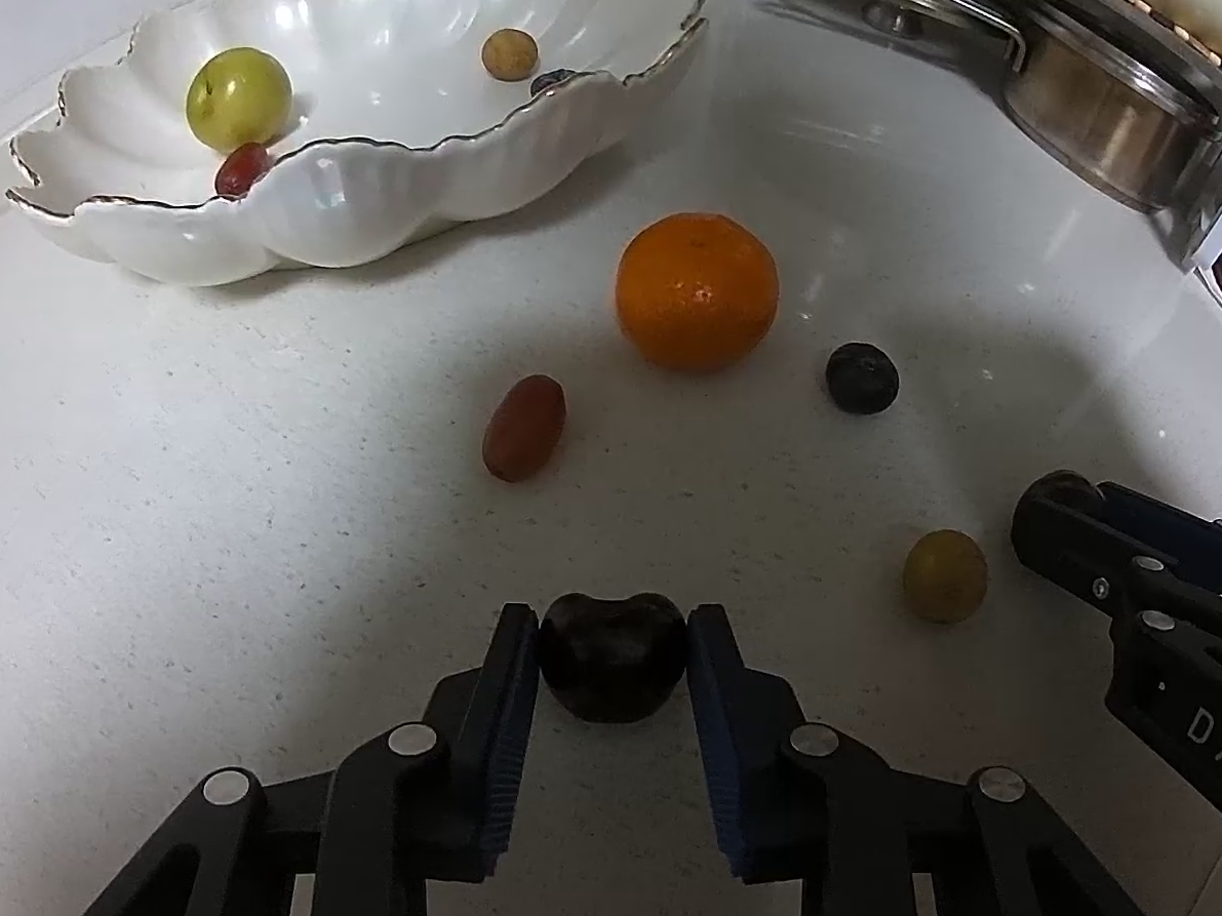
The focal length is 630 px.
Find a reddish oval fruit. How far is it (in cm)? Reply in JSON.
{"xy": [524, 428], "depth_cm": 15.1}
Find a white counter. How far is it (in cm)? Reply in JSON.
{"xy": [107, 587], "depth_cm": 13.0}
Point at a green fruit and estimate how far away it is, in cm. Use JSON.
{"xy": [237, 100], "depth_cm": 19.2}
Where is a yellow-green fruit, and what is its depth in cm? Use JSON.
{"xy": [945, 573], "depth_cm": 13.2}
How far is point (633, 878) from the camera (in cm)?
10.9
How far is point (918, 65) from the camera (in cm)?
35.0
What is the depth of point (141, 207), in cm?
11.0
